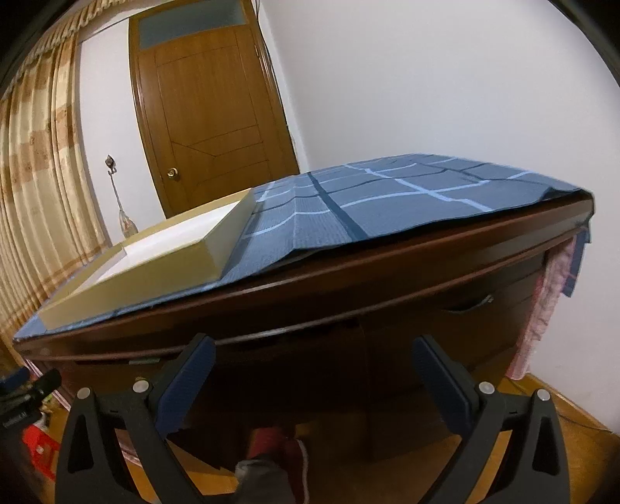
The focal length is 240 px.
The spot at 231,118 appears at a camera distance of 1.28 m.
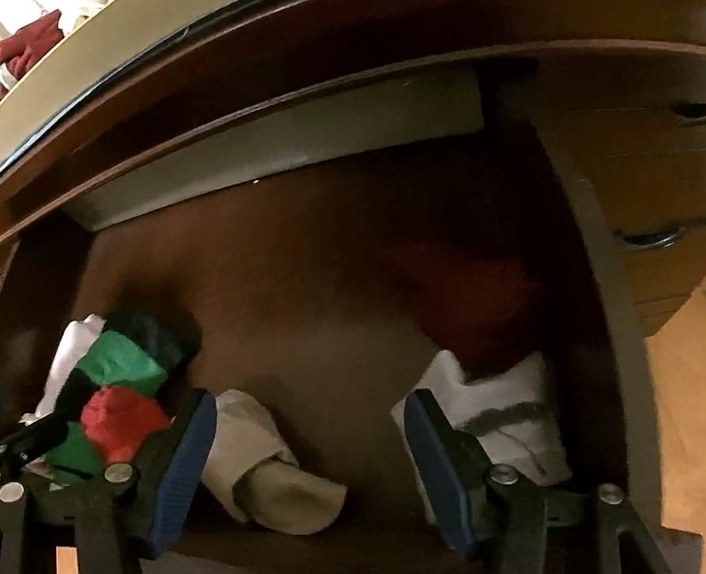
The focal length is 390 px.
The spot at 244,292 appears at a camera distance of 0.25 m.
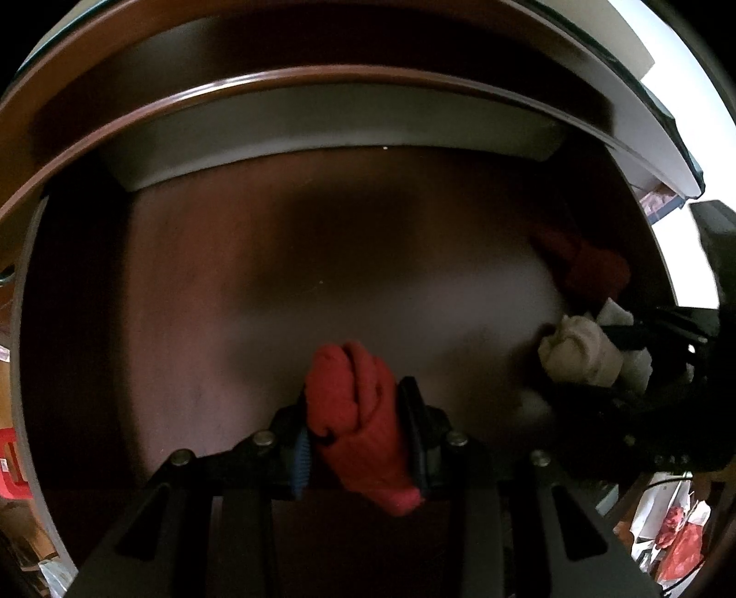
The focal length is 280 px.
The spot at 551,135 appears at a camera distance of 0.17 m.
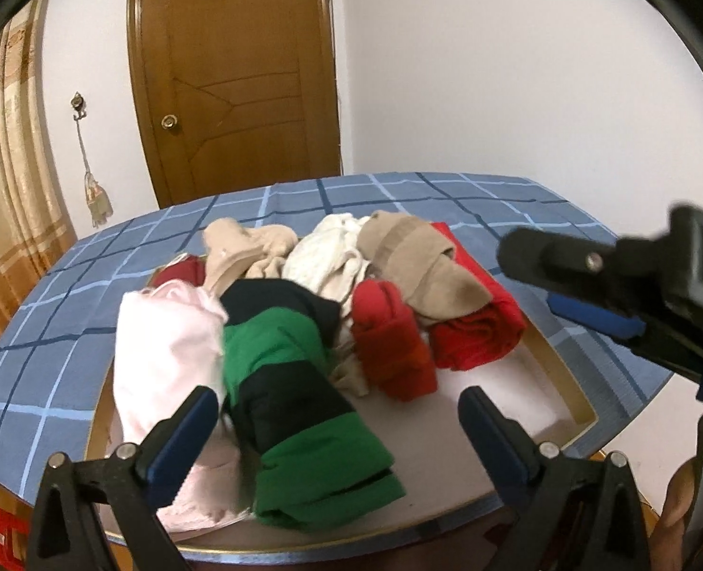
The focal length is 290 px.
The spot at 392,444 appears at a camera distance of 0.14 m.
